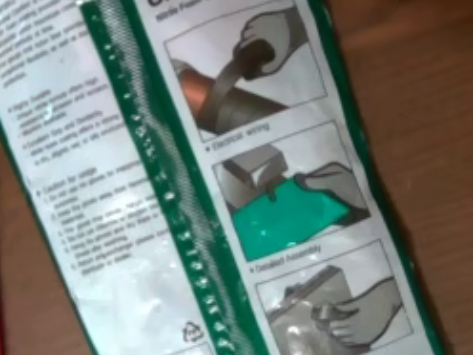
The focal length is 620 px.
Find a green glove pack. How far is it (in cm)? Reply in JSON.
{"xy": [147, 39], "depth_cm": 22.4}
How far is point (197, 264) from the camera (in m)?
0.24
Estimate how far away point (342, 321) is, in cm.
23.4
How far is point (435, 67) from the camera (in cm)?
23.4
